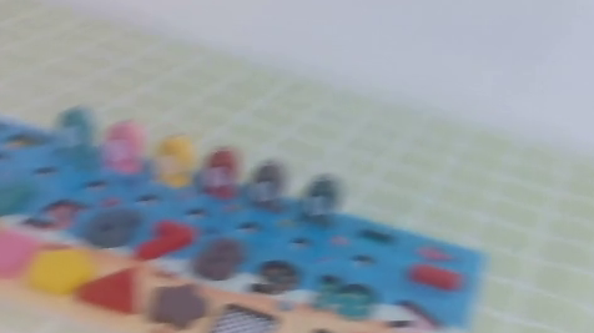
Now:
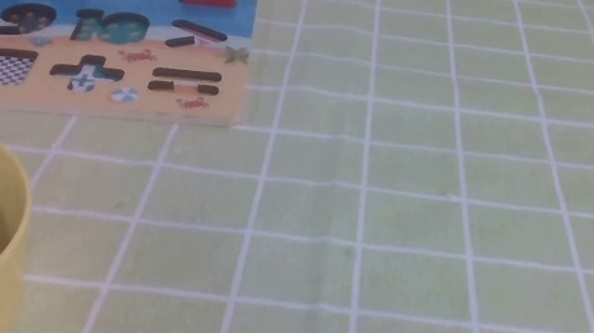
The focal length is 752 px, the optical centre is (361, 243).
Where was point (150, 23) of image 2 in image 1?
[379, 298]
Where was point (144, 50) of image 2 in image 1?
[369, 330]
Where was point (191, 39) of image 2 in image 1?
[412, 323]
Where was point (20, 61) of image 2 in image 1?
[263, 325]
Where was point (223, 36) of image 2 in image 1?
[441, 324]
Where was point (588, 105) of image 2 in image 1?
out of view
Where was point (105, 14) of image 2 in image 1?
[342, 282]
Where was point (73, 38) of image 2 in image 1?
[312, 305]
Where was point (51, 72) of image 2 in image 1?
out of view
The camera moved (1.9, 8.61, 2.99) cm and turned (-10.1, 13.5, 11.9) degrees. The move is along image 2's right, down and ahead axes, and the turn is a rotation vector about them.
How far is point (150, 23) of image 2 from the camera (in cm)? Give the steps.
In image 1: (379, 298)
Lens distortion: small
Without the rotation = (379, 298) rotated by (10.1, -13.5, -11.9) degrees = (197, 179)
Parallax in y = 179 - 23 = 156 px
Pixels from centre = 179 - 243 = -64 px
Depth = (focal length · move down - pixels from centre · move ahead) / parallax = (752 · 8.61 - (-64) · 2.99) / 156 = (6474.72 - (-191.36)) / 156 = 6666.08 / 156 = 42.7 cm
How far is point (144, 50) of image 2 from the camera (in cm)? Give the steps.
In image 1: (369, 330)
Lens distortion: small
Without the rotation = (369, 330) rotated by (10.1, -13.5, -11.9) degrees = (195, 213)
Parallax in y = 213 - 50 = 163 px
Pixels from centre = 213 - 243 = -30 px
Depth = (focal length · move down - pixels from centre · move ahead) / parallax = (752 · 8.61 - (-30) · 2.99) / 163 = (6474.72 - (-89.7)) / 163 = 6564.42 / 163 = 40.3 cm
